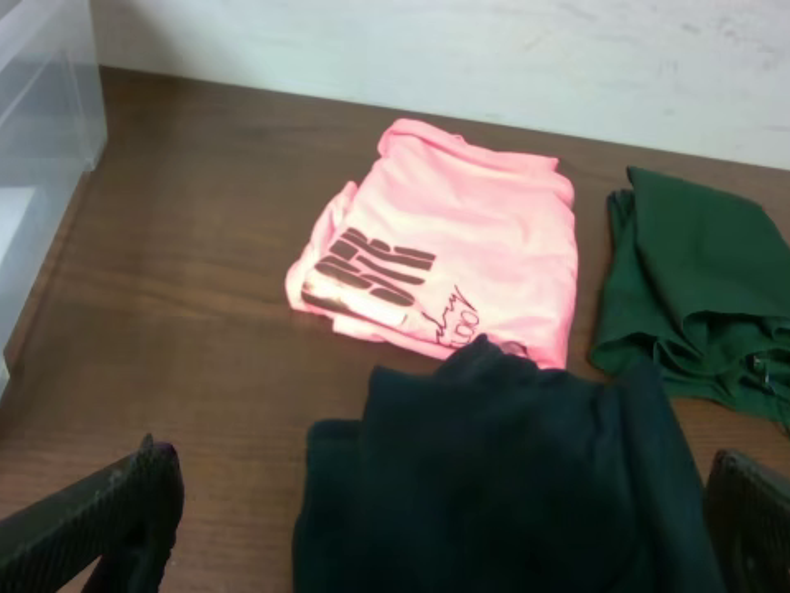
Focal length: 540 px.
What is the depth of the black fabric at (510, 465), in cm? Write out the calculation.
True size ≈ 17.6 cm
Edge pixels: (308, 465), (693, 465)
Size in the image = 693 - 308 = 385 px
Depth = focal length · true size / size in the image = 540 · 17.6 / 385 = 24.7 cm
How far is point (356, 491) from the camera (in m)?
0.23
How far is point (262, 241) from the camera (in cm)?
37.8
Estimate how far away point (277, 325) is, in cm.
32.0
